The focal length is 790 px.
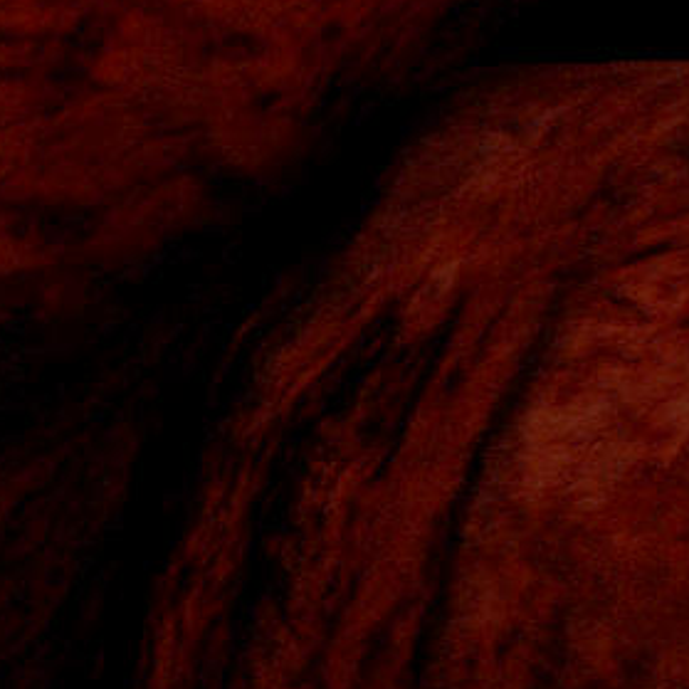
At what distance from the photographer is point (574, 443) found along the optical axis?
1.86 m

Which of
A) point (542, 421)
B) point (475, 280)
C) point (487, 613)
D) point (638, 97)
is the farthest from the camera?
point (638, 97)

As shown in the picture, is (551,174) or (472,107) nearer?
(551,174)

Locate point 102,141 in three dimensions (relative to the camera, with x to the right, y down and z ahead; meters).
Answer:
(-0.82, -0.67, 2.68)

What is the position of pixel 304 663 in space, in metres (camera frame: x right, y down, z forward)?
(-0.10, 0.75, 1.78)

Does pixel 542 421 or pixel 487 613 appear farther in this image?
pixel 542 421

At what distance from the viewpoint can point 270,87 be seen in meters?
2.85

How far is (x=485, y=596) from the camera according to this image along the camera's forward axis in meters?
1.68

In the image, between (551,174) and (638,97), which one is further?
(638,97)

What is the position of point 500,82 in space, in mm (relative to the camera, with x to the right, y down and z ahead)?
(621, -1051, 3430)

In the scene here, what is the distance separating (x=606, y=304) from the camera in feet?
7.27

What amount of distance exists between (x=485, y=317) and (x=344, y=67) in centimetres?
122

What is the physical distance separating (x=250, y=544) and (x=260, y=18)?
165 cm

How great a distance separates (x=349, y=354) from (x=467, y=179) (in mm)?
912

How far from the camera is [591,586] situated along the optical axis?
5.30 feet

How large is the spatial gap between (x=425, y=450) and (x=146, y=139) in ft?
5.05

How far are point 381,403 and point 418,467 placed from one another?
0.28 m

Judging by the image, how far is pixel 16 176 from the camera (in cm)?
259

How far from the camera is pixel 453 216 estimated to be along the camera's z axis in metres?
2.79

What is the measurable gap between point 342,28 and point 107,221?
1.07m

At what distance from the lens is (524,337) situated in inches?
87.2

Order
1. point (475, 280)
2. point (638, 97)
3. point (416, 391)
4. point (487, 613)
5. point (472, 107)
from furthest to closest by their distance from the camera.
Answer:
point (472, 107) → point (638, 97) → point (475, 280) → point (416, 391) → point (487, 613)

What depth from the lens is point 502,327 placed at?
228cm
